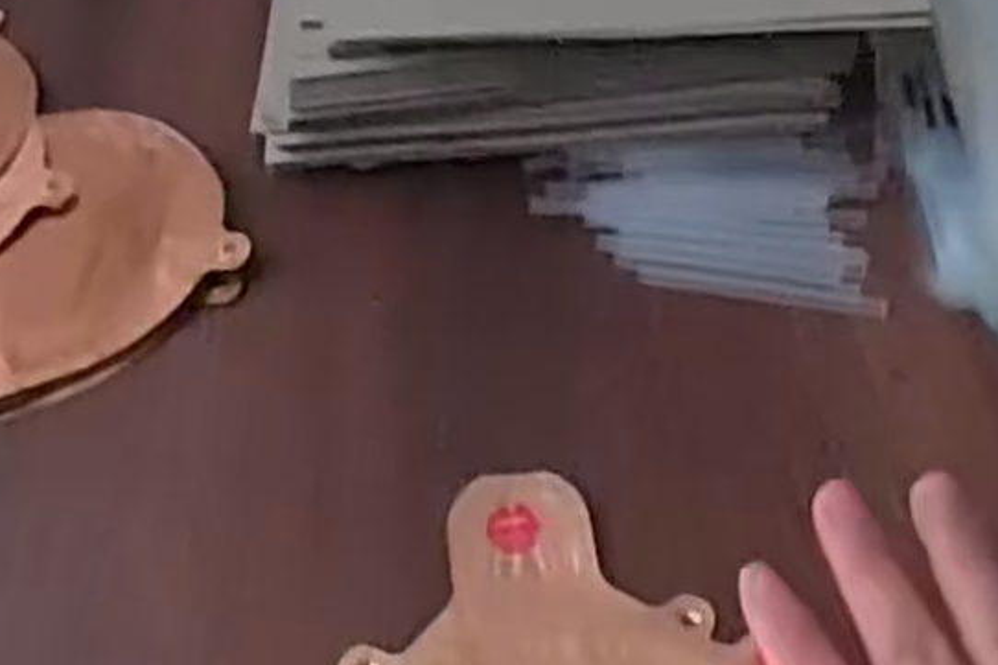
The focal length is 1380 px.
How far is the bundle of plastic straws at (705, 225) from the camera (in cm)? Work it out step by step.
Edge pixels: (526, 168), (866, 216)
Real span ≈ 11.5 cm
Apparent span = sqrt((866 - 526)^2 + (216 - 168)^2) = 343 px
Distance from the camera = focal length * real span / apparent span = 1380 * 11.5 / 343 = 46.3 cm
